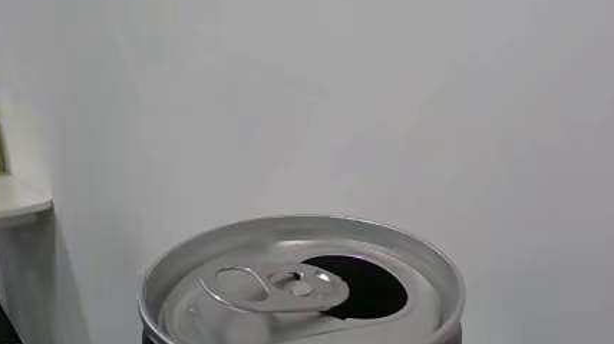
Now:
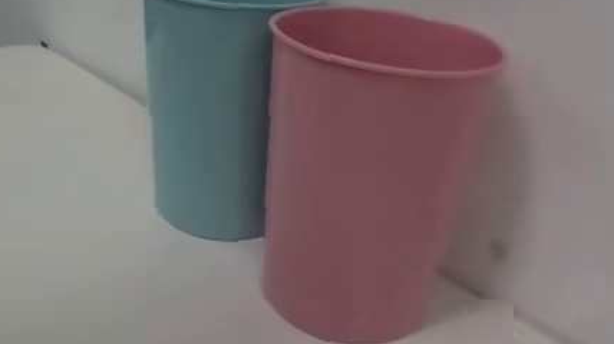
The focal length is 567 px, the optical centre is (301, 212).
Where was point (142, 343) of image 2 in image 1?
out of view
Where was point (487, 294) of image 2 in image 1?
out of view
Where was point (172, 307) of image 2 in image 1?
out of view
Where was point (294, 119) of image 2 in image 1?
out of view
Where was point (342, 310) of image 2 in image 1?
out of view
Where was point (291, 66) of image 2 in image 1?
out of view
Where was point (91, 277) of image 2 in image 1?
out of view
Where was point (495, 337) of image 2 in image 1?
out of view
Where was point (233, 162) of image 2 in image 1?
out of view
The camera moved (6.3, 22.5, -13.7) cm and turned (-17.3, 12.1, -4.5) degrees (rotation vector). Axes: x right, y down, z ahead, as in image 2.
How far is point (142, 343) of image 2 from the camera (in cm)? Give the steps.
Match in image 1: out of view, so can't triangulate
Depth by eye ≈ 42.2 cm
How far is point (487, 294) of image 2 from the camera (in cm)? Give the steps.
Match in image 1: out of view, so can't triangulate
Depth by eye ≈ 51.2 cm
